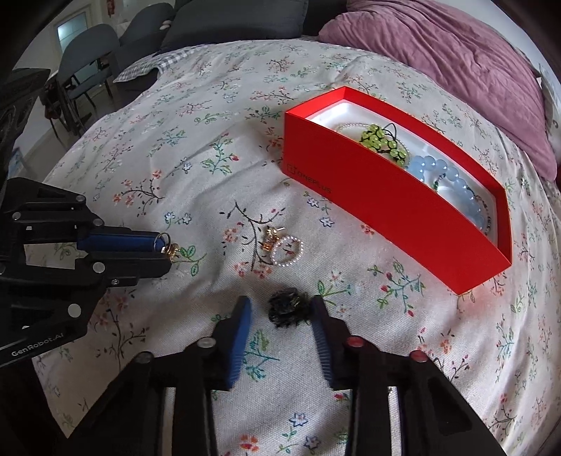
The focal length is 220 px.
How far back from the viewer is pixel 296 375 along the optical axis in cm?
10.3

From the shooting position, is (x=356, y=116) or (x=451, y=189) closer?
(x=451, y=189)

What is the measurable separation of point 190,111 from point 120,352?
269 mm

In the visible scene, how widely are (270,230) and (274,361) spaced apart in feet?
0.27

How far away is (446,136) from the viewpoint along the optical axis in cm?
20.5

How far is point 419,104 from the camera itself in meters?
0.22

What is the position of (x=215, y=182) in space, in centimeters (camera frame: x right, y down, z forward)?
(-5.2, -5.0, 15.9)

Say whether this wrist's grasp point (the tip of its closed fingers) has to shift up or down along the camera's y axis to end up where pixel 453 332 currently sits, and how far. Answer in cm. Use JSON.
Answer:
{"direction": "down", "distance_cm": 2.2}

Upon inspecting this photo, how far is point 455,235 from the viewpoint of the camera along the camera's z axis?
0.10m

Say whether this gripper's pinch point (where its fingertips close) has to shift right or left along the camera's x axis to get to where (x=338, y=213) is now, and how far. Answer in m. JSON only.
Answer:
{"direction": "right", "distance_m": 0.040}

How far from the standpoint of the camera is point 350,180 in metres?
0.13

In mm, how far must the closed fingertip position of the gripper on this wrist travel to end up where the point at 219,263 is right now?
48

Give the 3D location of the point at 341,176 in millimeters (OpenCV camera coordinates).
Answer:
(40, -46, 133)

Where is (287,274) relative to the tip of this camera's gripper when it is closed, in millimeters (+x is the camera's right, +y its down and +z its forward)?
(3, -20, 1)

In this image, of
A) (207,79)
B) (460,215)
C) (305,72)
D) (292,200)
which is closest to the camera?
(460,215)

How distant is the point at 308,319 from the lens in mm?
116

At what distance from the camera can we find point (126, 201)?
14.9 centimetres

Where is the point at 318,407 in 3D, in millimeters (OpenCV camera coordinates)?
(20, 87, 93)

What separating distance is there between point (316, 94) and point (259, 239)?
0.715 ft

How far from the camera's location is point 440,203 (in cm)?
9.3

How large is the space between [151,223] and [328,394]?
0.17 meters

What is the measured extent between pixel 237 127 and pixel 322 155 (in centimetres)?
11.0

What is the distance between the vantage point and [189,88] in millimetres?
312

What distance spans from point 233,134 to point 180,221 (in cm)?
10.3

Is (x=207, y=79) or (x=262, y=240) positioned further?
(x=207, y=79)

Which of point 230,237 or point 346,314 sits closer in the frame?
point 346,314

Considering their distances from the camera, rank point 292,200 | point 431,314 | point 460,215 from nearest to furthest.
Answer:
point 460,215
point 431,314
point 292,200
